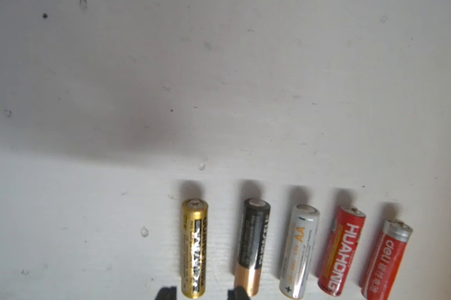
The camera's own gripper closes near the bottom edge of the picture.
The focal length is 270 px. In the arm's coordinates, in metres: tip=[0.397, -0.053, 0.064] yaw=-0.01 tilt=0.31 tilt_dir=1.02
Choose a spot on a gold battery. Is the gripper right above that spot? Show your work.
Gold battery: at (193, 207)
Where the gripper would land: (192, 240)
Offset right in the picture: about 0.001 m
Offset up in the picture: about 0.015 m
Picture right, in the arm's axes = (cos(yaw), sin(yaw)) = (cos(-0.01), sin(-0.01)) = (1.000, -0.010)
Picture up, in the arm's axes = (-sin(yaw), cos(yaw)) = (0.010, 1.000)
Move = offset right * picture right + offset up * picture up = 0.001 * (1.000, -0.010) + 0.015 * (0.010, 1.000) = (0.001, 0.015) m
Goal = tip + move = (0.397, -0.053) + (0.001, 0.015) = (0.398, -0.038) m
Length of the move = sqrt(0.001^2 + 0.015^2) = 0.015 m
Lined up (within 0.02 m)? 0.015 < 0.02, so yes
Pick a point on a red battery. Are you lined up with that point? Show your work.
Red battery: at (350, 218)
Where the gripper would land: (192, 240)
Offset right in the picture: about 0.085 m
Offset up in the picture: about 0.004 m
Picture right, in the arm's axes = (cos(yaw), sin(yaw)) = (cos(-0.01), sin(-0.01)) = (1.000, -0.010)
Picture up, in the arm's axes = (-sin(yaw), cos(yaw)) = (0.010, 1.000)
Move = offset right * picture right + offset up * picture up = 0.085 * (1.000, -0.010) + 0.004 * (0.010, 1.000) = (0.085, 0.003) m
Goal = tip + move = (0.397, -0.053) + (0.085, 0.003) = (0.482, -0.050) m
Length of the move = sqrt(0.085^2 + 0.003^2) = 0.085 m
Lined up (within 0.02 m)? 0.085 >= 0.02, so no
